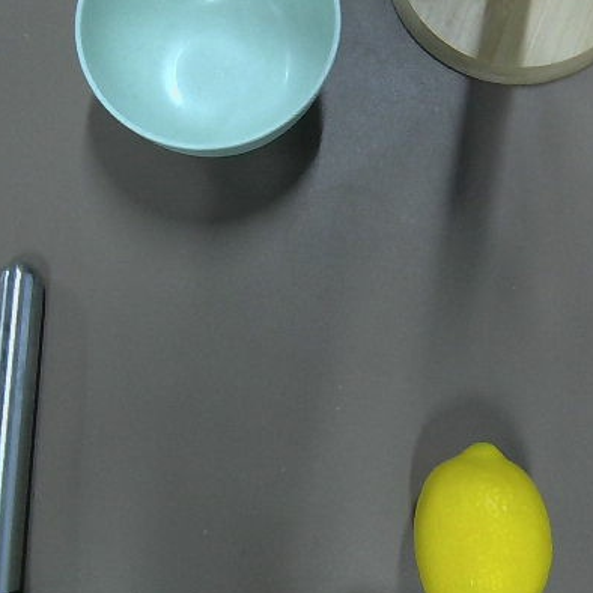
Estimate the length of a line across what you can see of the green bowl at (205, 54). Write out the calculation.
Real span ≈ 12.6 cm
Opposite edges: (80, 60), (333, 60)
Apparent span = 333 - 80 = 253 px
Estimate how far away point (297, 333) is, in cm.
38.5
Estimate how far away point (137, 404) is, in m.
0.38
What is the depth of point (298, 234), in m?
0.39
